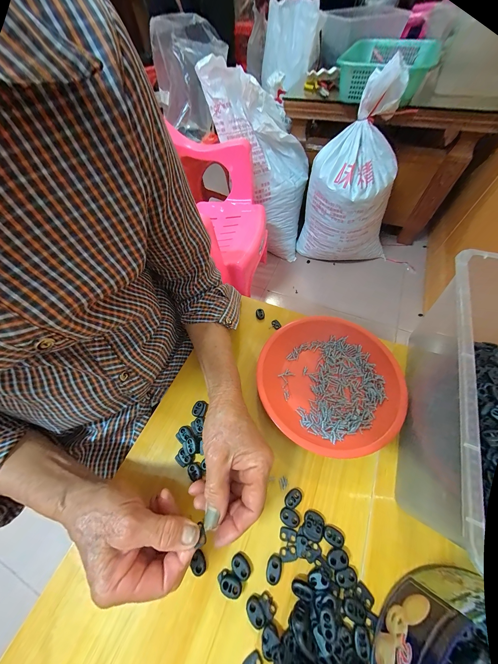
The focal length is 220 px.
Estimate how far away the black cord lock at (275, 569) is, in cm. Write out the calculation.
Edge pixels: (277, 553), (271, 585)
True span ≈ 3.3 cm
Apparent span = √((277 - 271)² + (585 - 553)²) = 33 px
Depth = focal length · true span / apparent span = 220 · 3.3 / 33 = 22.0 cm
